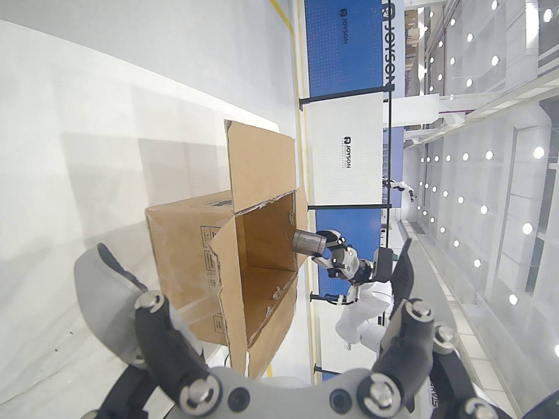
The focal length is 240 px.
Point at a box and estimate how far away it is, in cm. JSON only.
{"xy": [227, 261], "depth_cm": 31.9}
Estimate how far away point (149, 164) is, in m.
0.374
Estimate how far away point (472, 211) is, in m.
5.812
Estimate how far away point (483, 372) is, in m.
4.616
